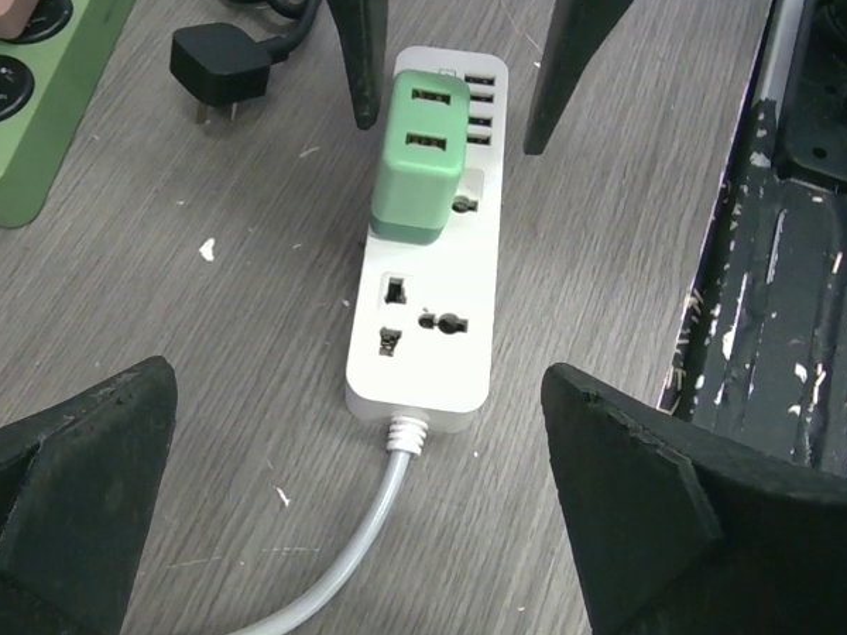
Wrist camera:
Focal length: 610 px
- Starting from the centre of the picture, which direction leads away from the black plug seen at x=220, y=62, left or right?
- Right
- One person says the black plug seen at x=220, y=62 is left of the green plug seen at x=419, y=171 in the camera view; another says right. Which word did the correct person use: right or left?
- Left
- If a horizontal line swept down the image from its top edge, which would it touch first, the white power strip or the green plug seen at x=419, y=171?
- The green plug
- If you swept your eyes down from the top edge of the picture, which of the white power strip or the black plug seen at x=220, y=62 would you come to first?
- The black plug
